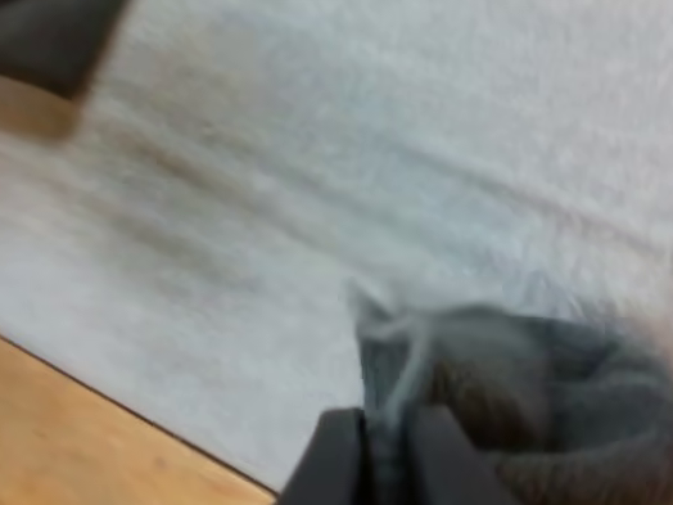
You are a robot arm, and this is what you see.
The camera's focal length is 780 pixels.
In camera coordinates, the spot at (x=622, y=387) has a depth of 38 centimeters.
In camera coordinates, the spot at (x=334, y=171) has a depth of 47 centimeters.
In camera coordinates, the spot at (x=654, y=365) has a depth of 39 centimeters.
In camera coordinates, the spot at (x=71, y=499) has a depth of 49 centimeters.
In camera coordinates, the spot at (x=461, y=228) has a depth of 44 centimeters.
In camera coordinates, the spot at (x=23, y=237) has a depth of 55 centimeters.
